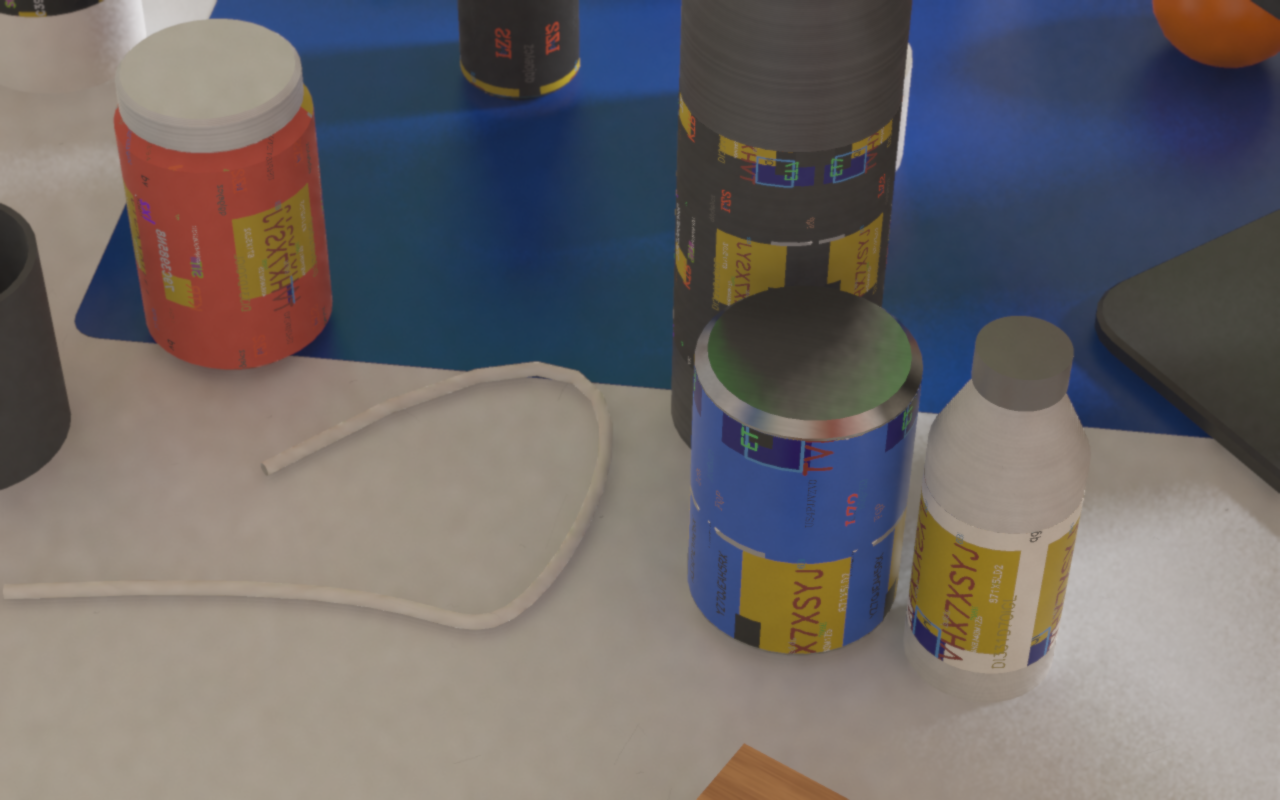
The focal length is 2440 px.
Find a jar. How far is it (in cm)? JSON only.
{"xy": [223, 193], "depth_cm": 87.9}
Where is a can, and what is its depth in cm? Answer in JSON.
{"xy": [800, 467], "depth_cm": 77.4}
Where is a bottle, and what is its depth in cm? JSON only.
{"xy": [998, 518], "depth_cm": 76.6}
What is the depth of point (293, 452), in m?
0.903
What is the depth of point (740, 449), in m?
0.779
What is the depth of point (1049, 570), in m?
0.787
